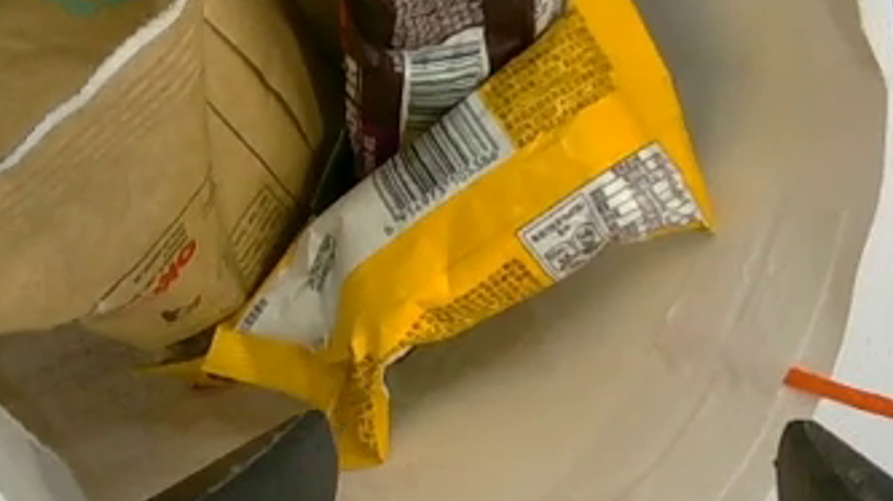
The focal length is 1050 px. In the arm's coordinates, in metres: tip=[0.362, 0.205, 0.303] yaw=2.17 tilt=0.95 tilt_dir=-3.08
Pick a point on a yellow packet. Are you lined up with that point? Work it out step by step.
Yellow packet: at (564, 156)
Spot straight below the gripper: (287, 344)
Gap right in the image ≈ 0.047 m
Gap up in the image ≈ 0.042 m
Image right, in the arm's axes = (cos(yaw), sin(yaw)) = (cos(2.17), sin(2.17)) = (-0.564, 0.826)
Image up, in the arm's axes = (-sin(yaw), cos(yaw)) = (-0.826, -0.564)
Move = gap right × image right + gap up × image up = 0.047 × (-0.564, 0.826) + 0.042 × (-0.826, -0.564) = (-0.061, 0.015) m
Target = tip + move = (0.362, 0.205) + (-0.061, 0.015) = (0.301, 0.220) m
Distance to move = √((-0.061)² + 0.015²) = 0.063 m
Lined up (within 0.02 m)? 0.063 ≥ 0.02, so no
